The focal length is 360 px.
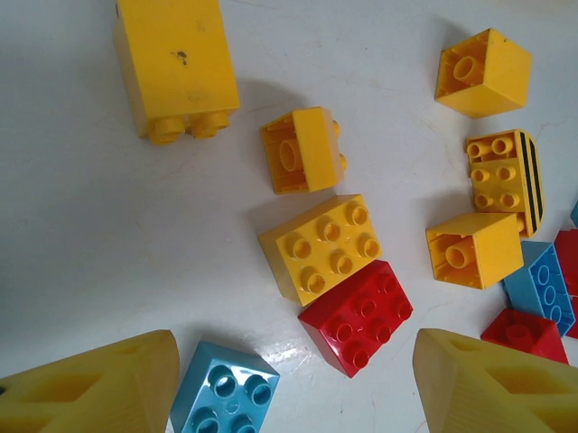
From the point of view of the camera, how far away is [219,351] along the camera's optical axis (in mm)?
143

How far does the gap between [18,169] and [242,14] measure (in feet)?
0.355

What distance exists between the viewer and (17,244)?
12.0 centimetres

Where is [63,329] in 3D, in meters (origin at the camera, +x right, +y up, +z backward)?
(-0.081, -0.041, -0.126)

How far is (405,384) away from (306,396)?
0.219 ft

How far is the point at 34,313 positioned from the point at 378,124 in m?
0.174

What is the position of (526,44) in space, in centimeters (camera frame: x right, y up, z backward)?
(17.2, 12.4, -25.4)

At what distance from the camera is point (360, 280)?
0.551 feet

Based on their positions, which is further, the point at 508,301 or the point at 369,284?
the point at 508,301

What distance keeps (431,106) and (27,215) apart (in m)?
0.206

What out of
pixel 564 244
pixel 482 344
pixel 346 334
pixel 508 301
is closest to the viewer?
pixel 482 344

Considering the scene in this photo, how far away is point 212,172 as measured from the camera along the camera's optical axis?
15.0 cm

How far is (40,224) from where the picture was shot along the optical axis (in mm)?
123

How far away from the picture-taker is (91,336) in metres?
0.130

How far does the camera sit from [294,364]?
17.0cm

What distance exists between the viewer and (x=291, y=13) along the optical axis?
0.167 m

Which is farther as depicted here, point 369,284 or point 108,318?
point 369,284

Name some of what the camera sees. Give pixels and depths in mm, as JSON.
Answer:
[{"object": "light-blue lego", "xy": [226, 392], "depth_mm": 133}, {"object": "yellow lego", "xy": [321, 245], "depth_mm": 153}, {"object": "red lego", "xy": [357, 316], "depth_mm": 163}]
